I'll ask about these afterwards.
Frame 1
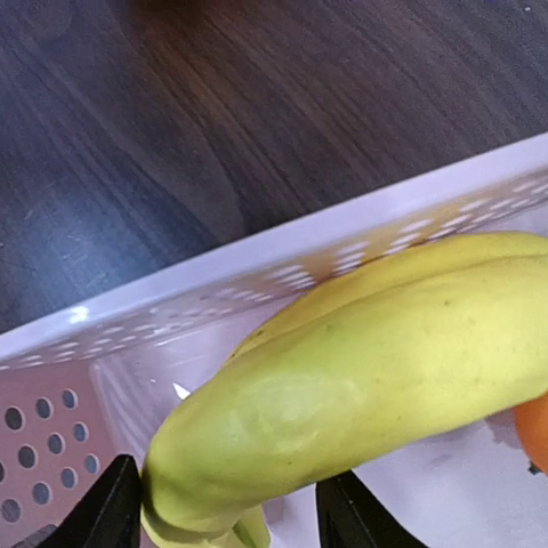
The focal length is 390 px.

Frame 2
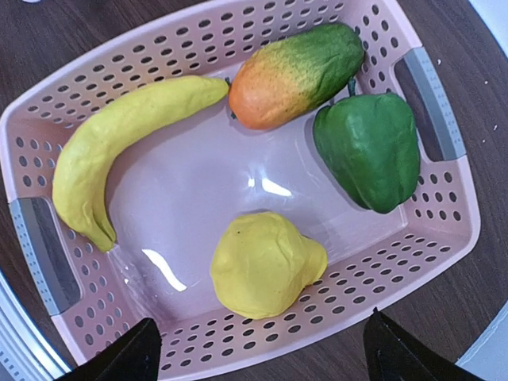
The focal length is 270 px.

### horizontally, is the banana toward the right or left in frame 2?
left

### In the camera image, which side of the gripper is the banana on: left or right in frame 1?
right

